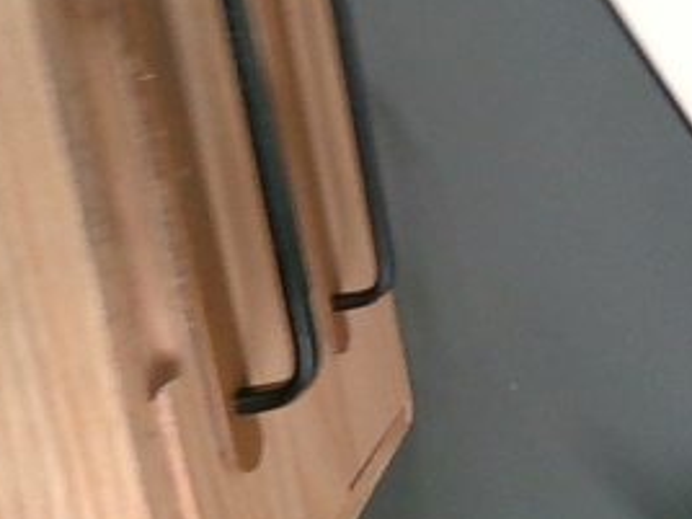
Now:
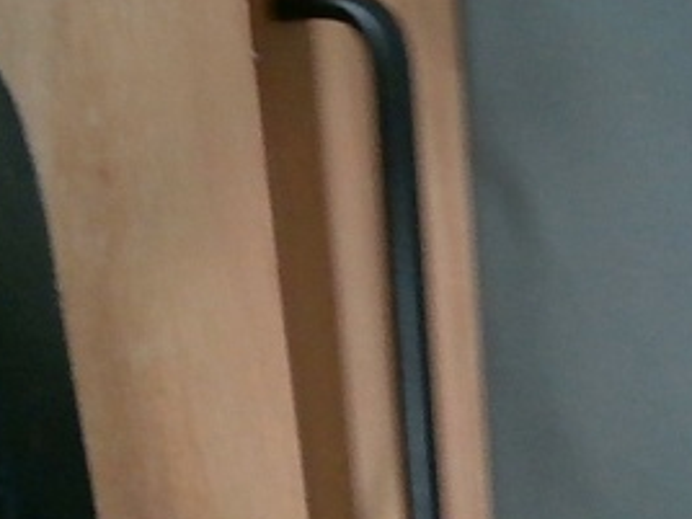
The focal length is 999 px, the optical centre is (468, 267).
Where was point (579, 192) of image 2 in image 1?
[426, 102]
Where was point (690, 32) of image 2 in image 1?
out of view
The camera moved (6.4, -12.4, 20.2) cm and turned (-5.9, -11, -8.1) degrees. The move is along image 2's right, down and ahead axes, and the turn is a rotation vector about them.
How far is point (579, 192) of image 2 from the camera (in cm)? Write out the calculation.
In image 1: (426, 102)
Lens distortion: small
With the camera's turn undone = (426, 102) rotated by (5.9, 11, 8.1) degrees = (652, 1)
Parallax in y = 1 - 192 = -191 px
Pixels from centre = 1 - 267 = -266 px
Depth = (focal length * move down - pixels from centre * move ahead) / parallax = (999 * (-12.4) - (-266) * 20.2) / (-191) = (-12387.6 - (-5373.2)) / (-191) = -7014.4 / (-191) = 36.7 cm
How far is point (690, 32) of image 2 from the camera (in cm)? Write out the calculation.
In image 1: out of view, so can't triangulate
Depth by eye ≈ 33.9 cm
